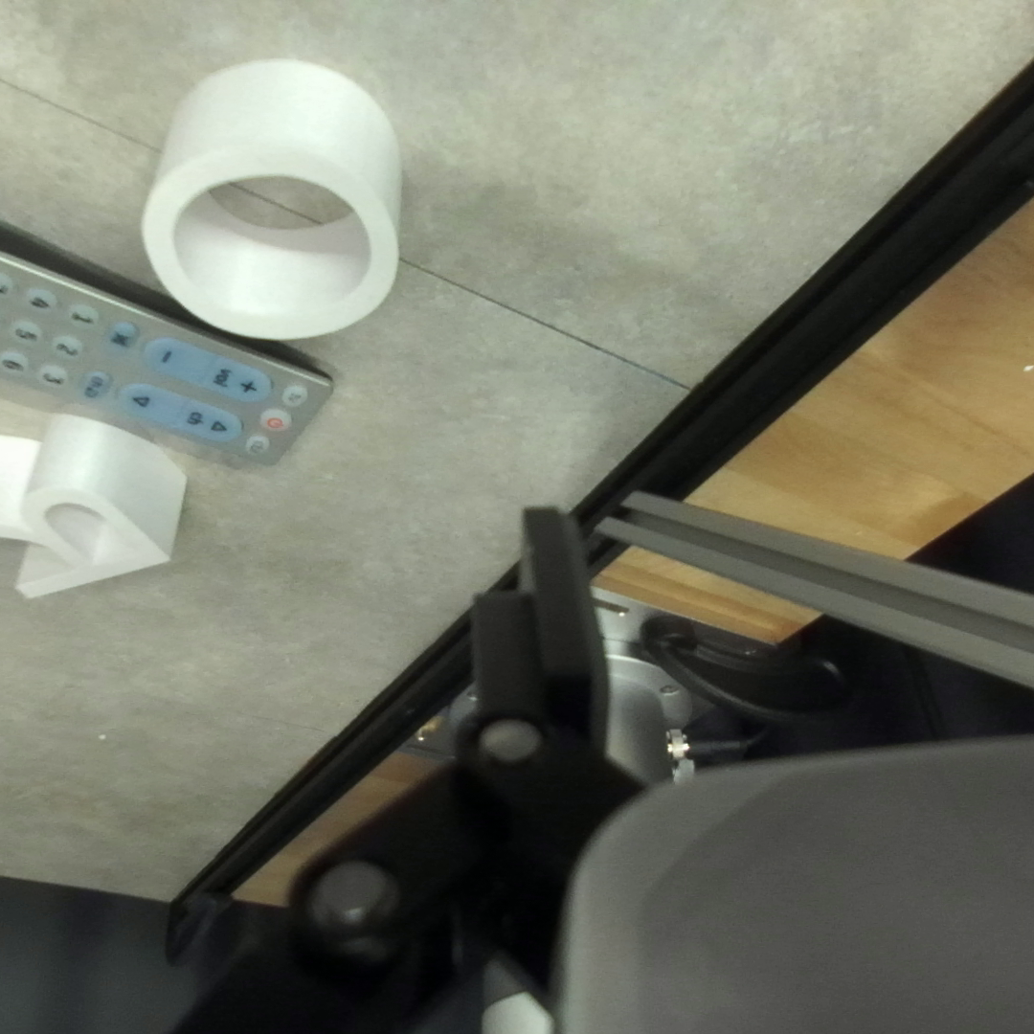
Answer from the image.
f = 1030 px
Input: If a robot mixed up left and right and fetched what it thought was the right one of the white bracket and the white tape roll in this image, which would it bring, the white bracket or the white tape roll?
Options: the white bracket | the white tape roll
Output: the white bracket
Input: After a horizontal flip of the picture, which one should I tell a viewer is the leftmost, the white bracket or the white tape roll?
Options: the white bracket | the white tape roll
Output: the white tape roll
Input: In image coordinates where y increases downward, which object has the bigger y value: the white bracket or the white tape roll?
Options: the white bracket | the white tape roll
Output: the white bracket
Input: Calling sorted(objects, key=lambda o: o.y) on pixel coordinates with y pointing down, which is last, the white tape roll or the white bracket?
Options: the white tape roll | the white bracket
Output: the white bracket
